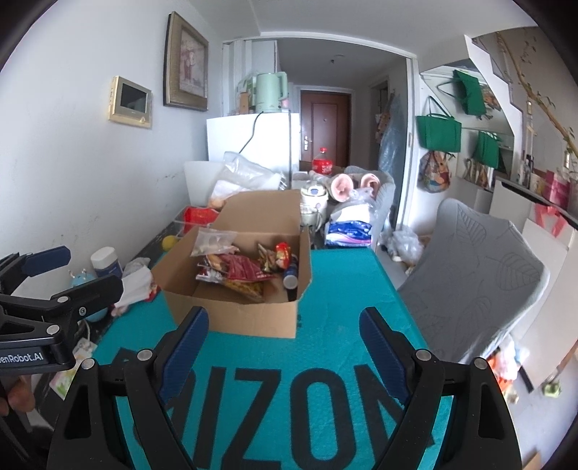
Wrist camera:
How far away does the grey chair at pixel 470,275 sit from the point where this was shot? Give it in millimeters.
412 mm
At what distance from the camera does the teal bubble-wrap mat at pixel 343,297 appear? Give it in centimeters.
45.3 cm
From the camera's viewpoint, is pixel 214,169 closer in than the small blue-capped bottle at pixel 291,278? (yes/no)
no
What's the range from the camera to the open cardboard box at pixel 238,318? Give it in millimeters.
341 mm
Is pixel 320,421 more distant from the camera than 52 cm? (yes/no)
no
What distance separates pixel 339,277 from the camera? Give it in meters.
0.517 m
